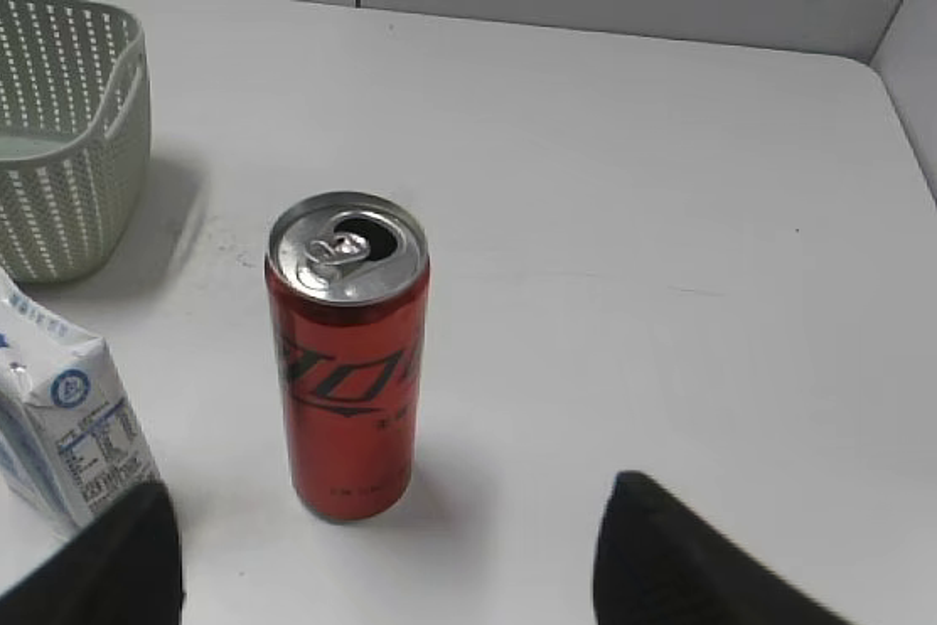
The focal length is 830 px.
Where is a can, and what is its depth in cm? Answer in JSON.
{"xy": [348, 357], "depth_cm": 25.8}
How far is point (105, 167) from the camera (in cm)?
39.2
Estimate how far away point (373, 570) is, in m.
0.332
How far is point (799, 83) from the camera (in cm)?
59.5
